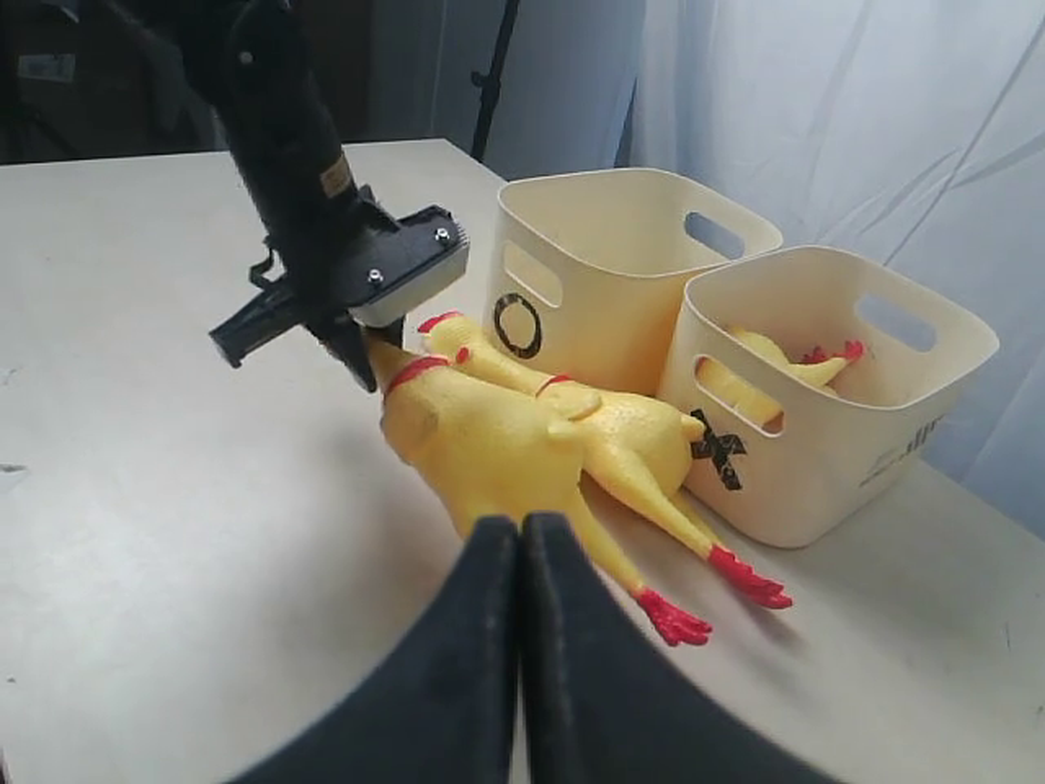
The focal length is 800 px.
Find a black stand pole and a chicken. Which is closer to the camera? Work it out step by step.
Black stand pole: pixel (487, 82), depth ≈ 123.2 cm
Chicken: pixel (637, 440), depth ≈ 54.8 cm
Depths: 54.8 < 123.2
Closer: chicken
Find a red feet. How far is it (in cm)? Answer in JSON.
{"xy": [763, 592], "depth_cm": 49.8}
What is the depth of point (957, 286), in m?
0.799
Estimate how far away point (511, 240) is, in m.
0.655
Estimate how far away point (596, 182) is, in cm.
76.4
